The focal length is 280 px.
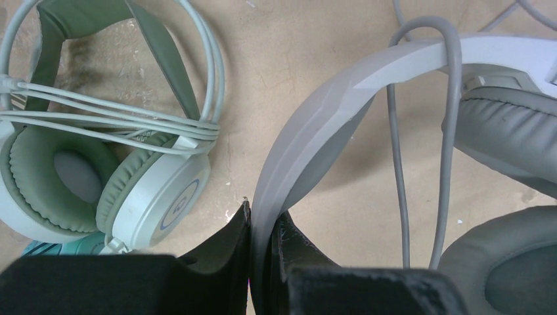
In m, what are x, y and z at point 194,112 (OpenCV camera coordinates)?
(-0.071, -0.039, 0.228)

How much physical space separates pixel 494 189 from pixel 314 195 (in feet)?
0.665

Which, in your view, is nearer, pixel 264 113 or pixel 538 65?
pixel 538 65

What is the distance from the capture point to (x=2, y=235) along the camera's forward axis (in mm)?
300

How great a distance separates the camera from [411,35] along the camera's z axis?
0.264m

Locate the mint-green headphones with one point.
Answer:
[98, 190]

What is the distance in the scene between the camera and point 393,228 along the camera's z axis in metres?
0.318

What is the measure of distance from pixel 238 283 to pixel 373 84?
81 millimetres

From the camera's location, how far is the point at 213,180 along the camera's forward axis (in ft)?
0.967

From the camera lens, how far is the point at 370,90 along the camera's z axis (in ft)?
0.326

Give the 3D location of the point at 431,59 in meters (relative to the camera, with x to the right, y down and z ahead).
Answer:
(0.052, -0.035, 0.097)

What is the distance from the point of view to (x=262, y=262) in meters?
0.105

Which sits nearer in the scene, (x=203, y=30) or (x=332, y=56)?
(x=203, y=30)

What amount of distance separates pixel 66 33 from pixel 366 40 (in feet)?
0.862

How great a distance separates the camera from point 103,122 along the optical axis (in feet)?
0.669

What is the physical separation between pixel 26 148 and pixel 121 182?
0.242 feet

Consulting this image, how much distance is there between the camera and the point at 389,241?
32.2 centimetres

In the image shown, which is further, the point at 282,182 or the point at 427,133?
the point at 427,133
